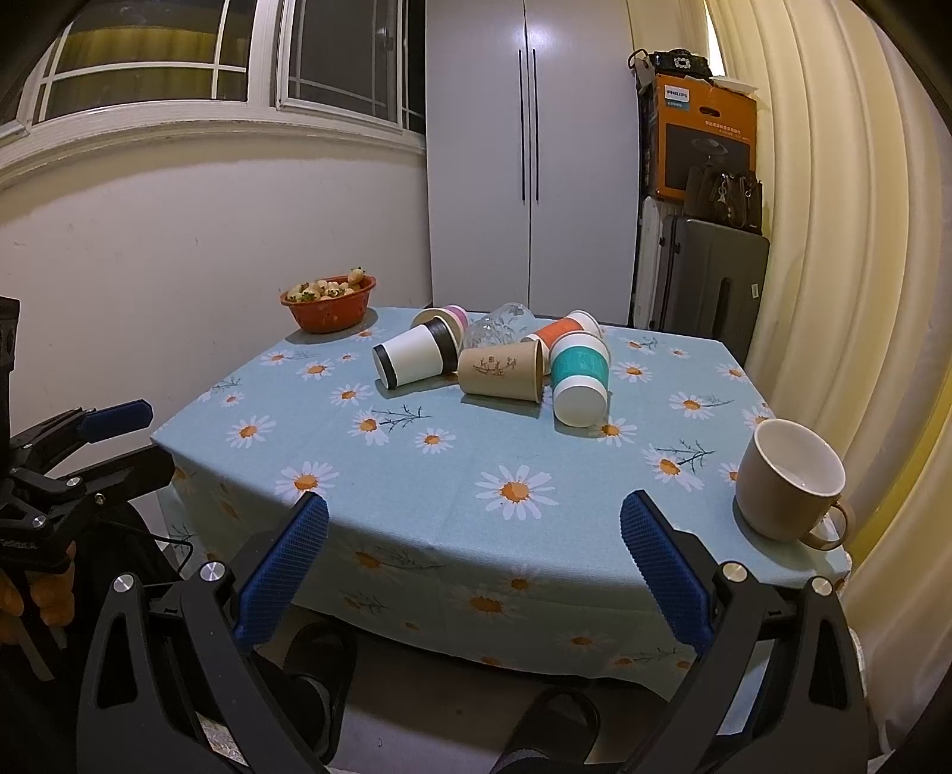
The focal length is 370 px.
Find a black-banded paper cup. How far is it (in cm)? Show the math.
Pixel: (424, 350)
Edge pixels: (376, 369), (456, 340)
Size in the image = sqrt((456 - 376)**2 + (369 - 340)**2) = 85 px
Physical size ~ 10.0 cm
Depth = focal length * physical size / size in the image = 370 * 10.0 / 85 = 43.5 cm
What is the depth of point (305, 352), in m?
0.56
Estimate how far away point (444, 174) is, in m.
1.55
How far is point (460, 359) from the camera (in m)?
0.40
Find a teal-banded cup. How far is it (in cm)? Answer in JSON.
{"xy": [580, 358], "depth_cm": 36.5}
